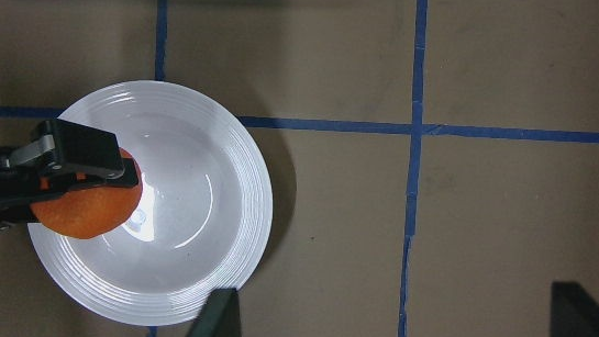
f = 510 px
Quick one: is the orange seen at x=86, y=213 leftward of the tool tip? Yep
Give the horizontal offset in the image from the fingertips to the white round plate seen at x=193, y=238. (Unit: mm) For the white round plate seen at x=193, y=238: 165 millimetres to the left.
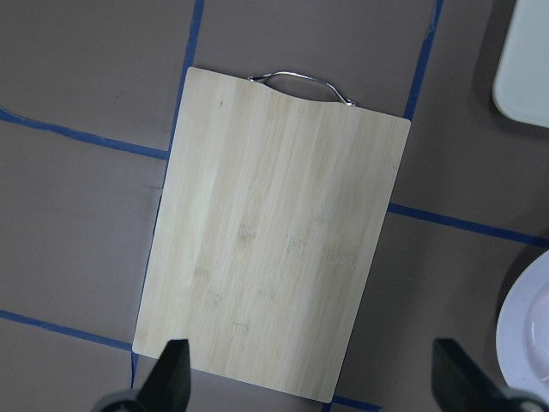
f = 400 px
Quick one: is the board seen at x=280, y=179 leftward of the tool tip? Yep
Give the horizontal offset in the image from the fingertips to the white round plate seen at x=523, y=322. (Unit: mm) For the white round plate seen at x=523, y=322: 247 millimetres to the right.
